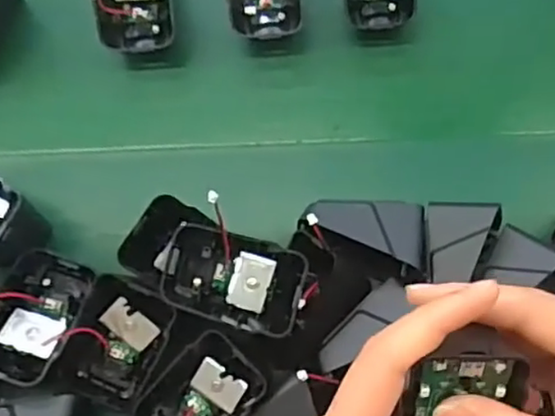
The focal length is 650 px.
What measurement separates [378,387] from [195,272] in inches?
6.37

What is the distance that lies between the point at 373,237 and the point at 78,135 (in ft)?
0.693

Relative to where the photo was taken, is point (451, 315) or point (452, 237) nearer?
point (451, 315)

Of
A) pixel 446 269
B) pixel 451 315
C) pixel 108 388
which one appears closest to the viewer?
pixel 451 315

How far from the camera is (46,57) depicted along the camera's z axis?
1.461 ft

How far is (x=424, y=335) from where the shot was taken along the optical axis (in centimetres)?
20.9

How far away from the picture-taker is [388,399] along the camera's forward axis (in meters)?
0.211

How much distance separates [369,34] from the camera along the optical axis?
419mm

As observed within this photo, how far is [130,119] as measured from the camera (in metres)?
0.437

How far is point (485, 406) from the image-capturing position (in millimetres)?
212

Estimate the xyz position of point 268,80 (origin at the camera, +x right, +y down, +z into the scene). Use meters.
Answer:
(-0.004, -0.078, 0.425)

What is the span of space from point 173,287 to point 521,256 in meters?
0.183

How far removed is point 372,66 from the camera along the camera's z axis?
41.7 centimetres

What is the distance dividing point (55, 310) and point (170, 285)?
2.86 inches

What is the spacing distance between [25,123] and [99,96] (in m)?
0.048

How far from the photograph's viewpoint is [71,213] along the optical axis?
417 mm

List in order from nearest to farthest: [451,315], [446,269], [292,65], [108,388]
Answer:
[451,315]
[446,269]
[108,388]
[292,65]

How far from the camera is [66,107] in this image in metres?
0.447

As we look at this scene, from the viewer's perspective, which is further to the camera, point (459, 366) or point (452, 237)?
point (452, 237)

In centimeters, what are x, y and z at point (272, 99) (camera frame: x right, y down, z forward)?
(-0.1, -6.6, 42.2)

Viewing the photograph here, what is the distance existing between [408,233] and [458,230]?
0.087 ft

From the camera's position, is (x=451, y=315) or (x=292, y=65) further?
(x=292, y=65)

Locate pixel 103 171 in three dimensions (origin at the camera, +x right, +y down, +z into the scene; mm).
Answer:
(-102, -20, 424)
